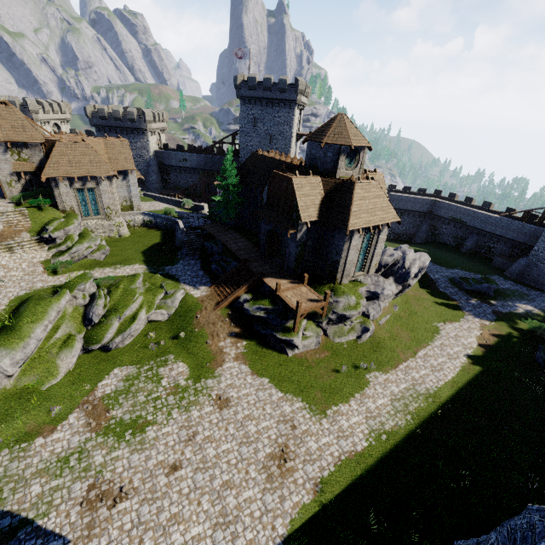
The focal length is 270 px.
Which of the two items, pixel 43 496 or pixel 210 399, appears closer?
pixel 43 496

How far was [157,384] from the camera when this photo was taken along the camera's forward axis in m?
19.8

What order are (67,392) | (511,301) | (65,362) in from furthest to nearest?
(511,301)
(65,362)
(67,392)

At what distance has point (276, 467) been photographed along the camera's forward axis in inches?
618

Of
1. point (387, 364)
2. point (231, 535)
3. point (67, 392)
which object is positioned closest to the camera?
point (231, 535)

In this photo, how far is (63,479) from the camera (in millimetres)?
14406

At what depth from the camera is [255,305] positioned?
78.5 feet

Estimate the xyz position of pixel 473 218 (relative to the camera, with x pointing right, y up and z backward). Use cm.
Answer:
(3372, 905, -4562)

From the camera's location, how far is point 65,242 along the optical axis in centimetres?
2797

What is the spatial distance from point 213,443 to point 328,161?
917 inches

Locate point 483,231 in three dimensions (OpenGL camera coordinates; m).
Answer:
(34.80, 6.82, -45.00)

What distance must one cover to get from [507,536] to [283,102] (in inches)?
2054

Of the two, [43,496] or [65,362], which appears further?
[65,362]

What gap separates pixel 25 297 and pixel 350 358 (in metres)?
27.8

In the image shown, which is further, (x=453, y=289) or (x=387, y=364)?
(x=453, y=289)

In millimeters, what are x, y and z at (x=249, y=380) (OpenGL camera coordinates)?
(-1776, -8172, -20672)

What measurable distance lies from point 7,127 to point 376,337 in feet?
141

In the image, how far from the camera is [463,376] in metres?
22.9

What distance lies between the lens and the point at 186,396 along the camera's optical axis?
19125 millimetres

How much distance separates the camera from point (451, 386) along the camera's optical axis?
2194 centimetres

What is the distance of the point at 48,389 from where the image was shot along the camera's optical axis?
722 inches

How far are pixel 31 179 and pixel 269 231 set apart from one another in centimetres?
2798

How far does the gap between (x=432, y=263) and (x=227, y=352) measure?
34.3 metres
